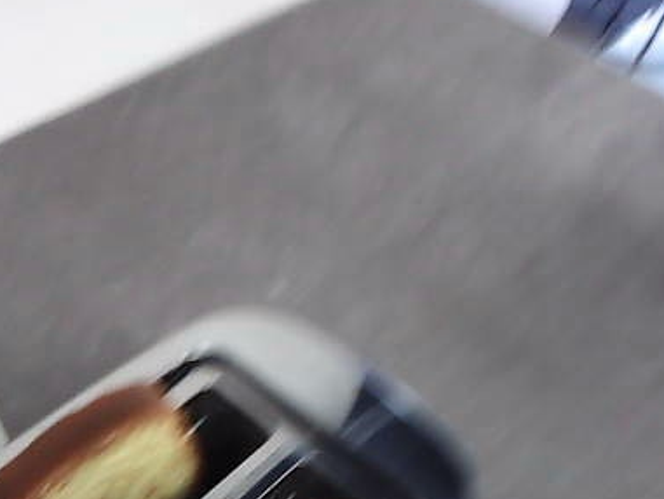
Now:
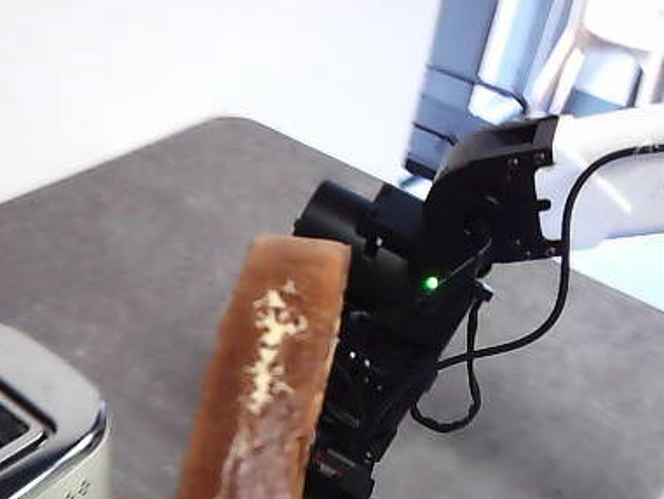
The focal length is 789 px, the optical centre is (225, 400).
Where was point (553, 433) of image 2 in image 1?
out of view
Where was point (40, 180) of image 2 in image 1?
[189, 43]
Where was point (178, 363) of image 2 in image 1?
[403, 310]
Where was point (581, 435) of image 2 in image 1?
out of view
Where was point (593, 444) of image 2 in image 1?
out of view
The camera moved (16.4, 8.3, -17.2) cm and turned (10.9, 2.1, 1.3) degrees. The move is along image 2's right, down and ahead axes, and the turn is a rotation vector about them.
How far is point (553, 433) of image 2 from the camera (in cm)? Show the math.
Match in image 1: out of view, so can't triangulate
Depth by eye: about 76.7 cm
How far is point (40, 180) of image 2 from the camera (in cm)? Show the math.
Match in image 1: (189, 43)
Lens distortion: small
Corrected for the turn = (189, 43) rotated by (-10.9, -2.1, -1.3) degrees = (157, 212)
Disparity in x = 157 - 40 = 117 px
Pixels from centre = 157 - 225 = -68 px
Depth = (focal length * move right - pixels from centre * move ahead) / disparity = (789 * 16.4 - (-68) * (-17.2)) / 117 = (12939.6 - 1169.6) / 117 = 11770 / 117 = 100.6 cm
